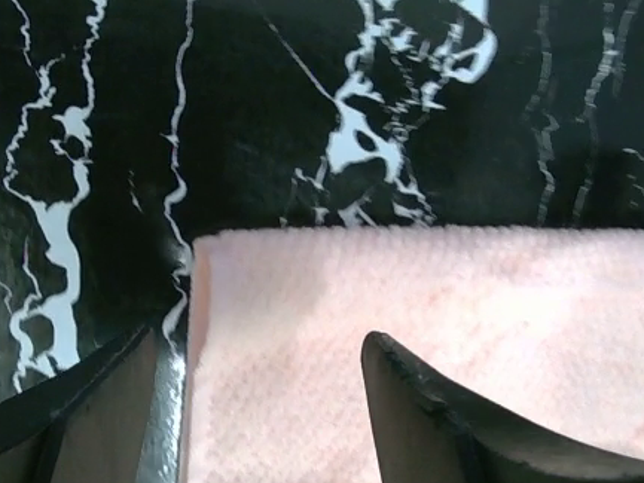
distance camera point (49, 242)
Answer: 169 millimetres
Depth-wise, point (165, 277) or point (622, 183): which comes first?
Answer: Point (165, 277)
Give me the range from the camera to point (55, 280).
Answer: 171 millimetres
